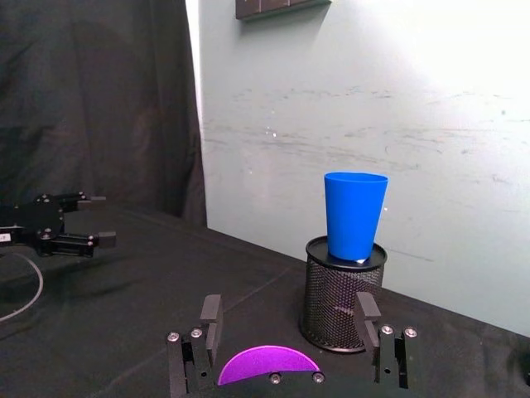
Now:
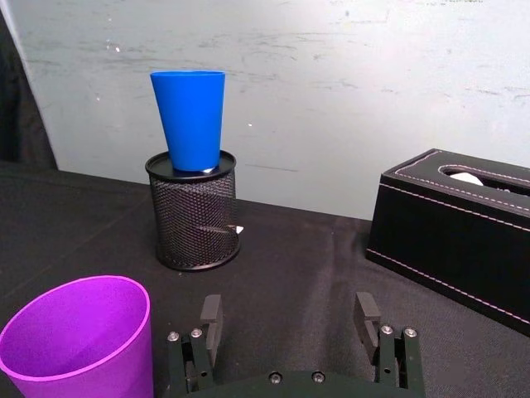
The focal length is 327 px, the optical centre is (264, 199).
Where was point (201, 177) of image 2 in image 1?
[355, 268]
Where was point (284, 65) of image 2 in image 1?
[428, 157]
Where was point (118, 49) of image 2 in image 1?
[274, 134]
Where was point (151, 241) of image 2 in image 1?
[294, 313]
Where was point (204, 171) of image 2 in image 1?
[358, 261]
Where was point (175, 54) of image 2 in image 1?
[322, 141]
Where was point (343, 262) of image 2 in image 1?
[497, 382]
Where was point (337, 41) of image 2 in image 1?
[490, 137]
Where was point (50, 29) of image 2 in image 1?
[226, 118]
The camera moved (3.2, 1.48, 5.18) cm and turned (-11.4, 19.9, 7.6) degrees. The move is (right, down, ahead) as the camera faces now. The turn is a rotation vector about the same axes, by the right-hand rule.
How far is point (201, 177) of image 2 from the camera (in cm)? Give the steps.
Same point in image 1: (355, 268)
Lens distortion: small
Without the rotation = (355, 268) rotated by (11.4, -19.9, -7.6) degrees = (242, 196)
Disparity in x = 242 - 201 = 41 px
Pixels from centre = 242 - 264 = -22 px
Depth = (focal length * move right - pixels from centre * move ahead) / disparity = (327 * 3.2 - (-22) * 5.18) / 41 = (1046.4 - (-113.96)) / 41 = 1160.36 / 41 = 28.3 cm
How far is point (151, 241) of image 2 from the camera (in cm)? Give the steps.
Same point in image 1: (294, 313)
Lens distortion: small
Without the rotation = (294, 313) rotated by (11.4, -19.9, -7.6) degrees = (190, 248)
Disparity in x = 190 - 151 = 39 px
Pixels from centre = 190 - 264 = -74 px
Depth = (focal length * move right - pixels from centre * move ahead) / disparity = (327 * 3.2 - (-74) * 5.18) / 39 = (1046.4 - (-383.32)) / 39 = 1429.72 / 39 = 36.7 cm
